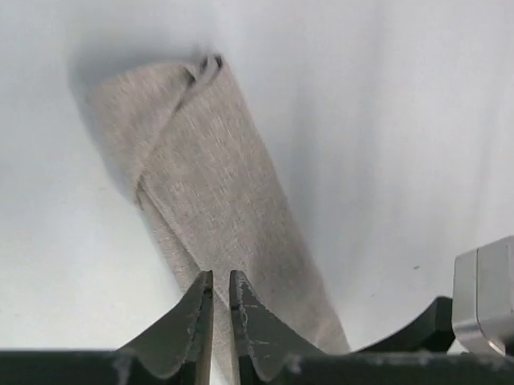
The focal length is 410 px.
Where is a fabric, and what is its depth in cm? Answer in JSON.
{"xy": [184, 143], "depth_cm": 24.6}
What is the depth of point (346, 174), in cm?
29.7
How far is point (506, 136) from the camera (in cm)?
34.2
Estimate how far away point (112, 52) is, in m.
0.217
